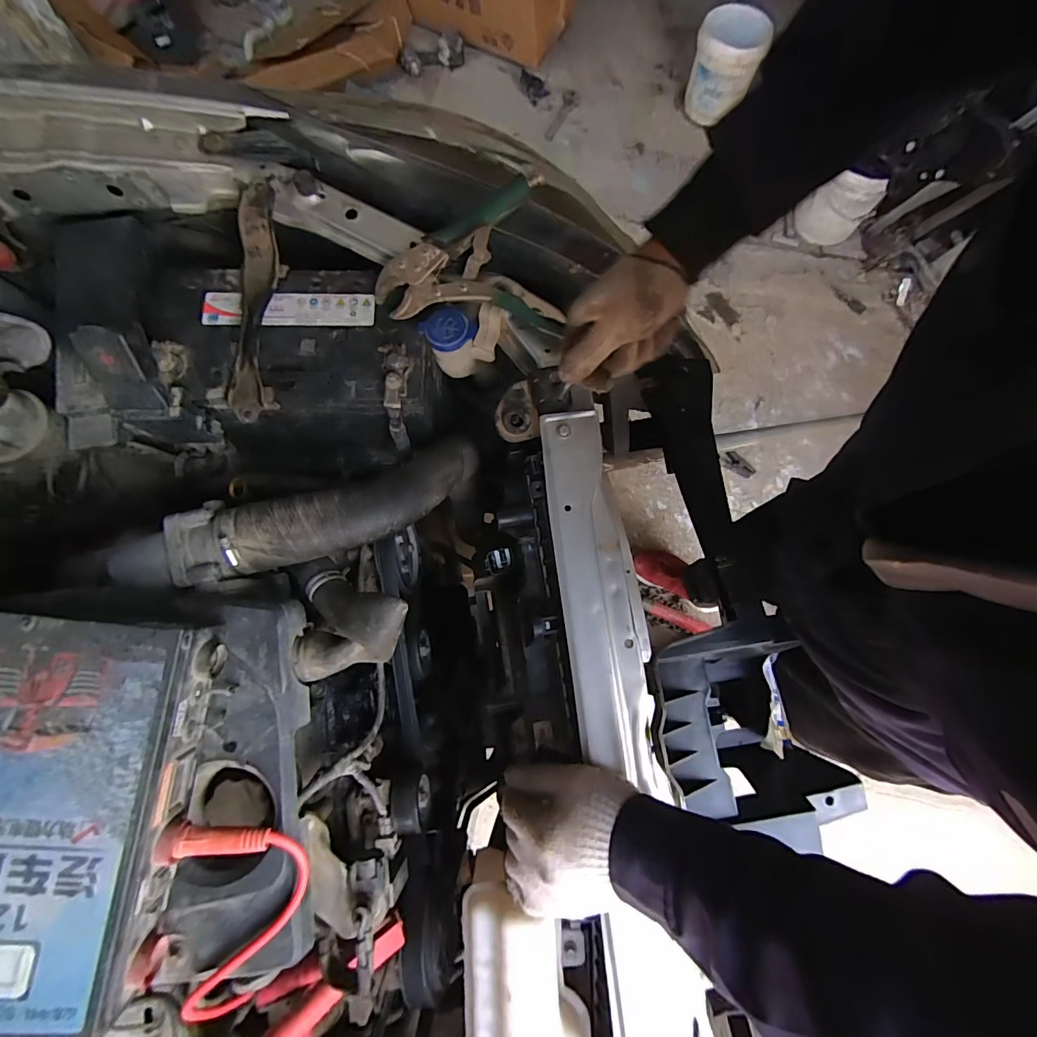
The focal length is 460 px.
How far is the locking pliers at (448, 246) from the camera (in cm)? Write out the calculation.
Edge pixels: (389, 317), (553, 318)
Physical size parallel to the image plane ≈ 17.8 cm
Size in the image = √((553 - 389)² + (318 - 317)²) = 164 px
Distance from the camera = focal length · physical size / size in the image = 460 · 17.8 / 164 = 49.9 cm
